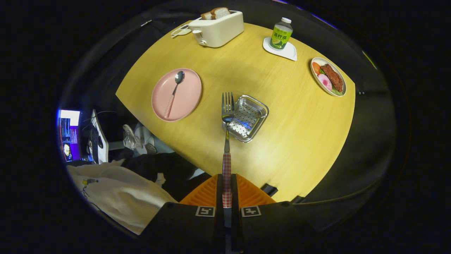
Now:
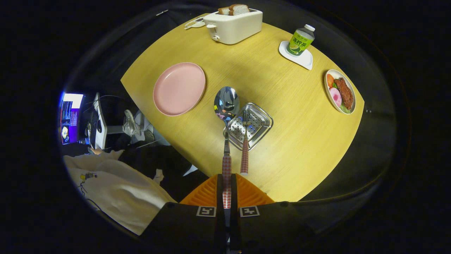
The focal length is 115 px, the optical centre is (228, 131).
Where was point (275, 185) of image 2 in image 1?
[285, 177]
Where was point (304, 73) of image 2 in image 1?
[290, 64]
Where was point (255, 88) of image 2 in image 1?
[247, 84]
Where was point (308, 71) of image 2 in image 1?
[294, 62]
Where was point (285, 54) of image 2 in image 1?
[269, 49]
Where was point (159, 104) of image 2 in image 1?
[158, 111]
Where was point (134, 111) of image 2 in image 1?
[133, 126]
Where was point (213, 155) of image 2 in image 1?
[218, 153]
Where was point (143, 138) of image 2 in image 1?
[145, 151]
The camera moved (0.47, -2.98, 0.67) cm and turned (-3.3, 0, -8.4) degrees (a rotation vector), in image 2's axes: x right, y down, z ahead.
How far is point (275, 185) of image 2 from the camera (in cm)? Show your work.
Match in image 1: (285, 177)
Lens distortion: too large to triangulate
Estimated depth: about 32.8 cm
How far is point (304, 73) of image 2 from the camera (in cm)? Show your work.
Match in image 1: (290, 64)
Lens distortion: too large to triangulate
Estimated depth: about 29.2 cm
